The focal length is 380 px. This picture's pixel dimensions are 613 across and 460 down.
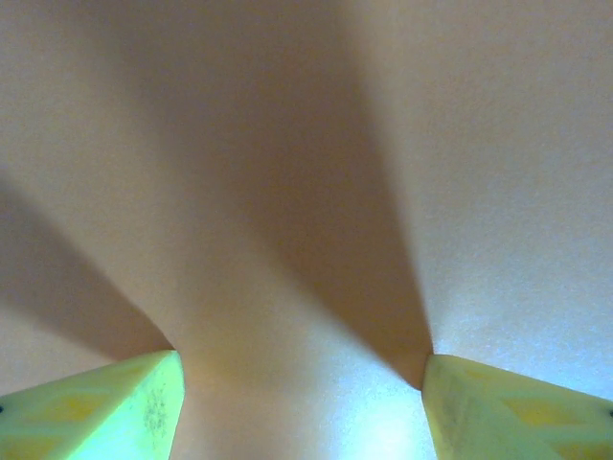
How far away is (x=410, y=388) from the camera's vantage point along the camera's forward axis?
0.093 metres

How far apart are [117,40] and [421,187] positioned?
6.2 centimetres

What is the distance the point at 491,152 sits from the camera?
0.236 ft

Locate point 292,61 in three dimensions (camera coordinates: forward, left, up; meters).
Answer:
(0.067, 0.001, 0.031)

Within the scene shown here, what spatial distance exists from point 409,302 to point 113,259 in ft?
0.216

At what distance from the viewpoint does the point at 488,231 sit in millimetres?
78

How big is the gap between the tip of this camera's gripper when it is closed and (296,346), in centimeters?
0.9

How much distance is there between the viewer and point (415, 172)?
0.241ft

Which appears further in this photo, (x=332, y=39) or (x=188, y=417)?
(x=188, y=417)

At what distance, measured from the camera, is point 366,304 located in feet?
0.277

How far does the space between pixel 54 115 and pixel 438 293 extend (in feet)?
0.283

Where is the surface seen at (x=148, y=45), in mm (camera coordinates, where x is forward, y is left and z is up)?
(66, 27, 33)

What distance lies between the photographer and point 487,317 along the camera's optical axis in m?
0.085

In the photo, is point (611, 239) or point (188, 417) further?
point (188, 417)

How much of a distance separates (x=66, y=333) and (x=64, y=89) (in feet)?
0.183

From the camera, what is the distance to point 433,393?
87 millimetres

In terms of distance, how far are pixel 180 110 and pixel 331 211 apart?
0.035 metres

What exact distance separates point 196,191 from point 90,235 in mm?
26

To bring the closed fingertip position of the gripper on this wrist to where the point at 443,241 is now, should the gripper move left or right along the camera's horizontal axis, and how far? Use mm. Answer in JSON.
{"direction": "right", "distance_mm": 29}

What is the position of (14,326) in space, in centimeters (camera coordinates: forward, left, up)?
(8.9, 6.8, -2.2)

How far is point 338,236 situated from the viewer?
0.079 m

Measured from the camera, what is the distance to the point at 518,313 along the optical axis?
0.278 feet

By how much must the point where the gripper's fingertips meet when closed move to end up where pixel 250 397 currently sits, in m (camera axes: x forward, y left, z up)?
(0.001, 0.013, -0.007)

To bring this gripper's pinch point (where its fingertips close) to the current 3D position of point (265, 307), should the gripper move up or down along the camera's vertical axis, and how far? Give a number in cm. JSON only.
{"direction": "up", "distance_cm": 1.8}
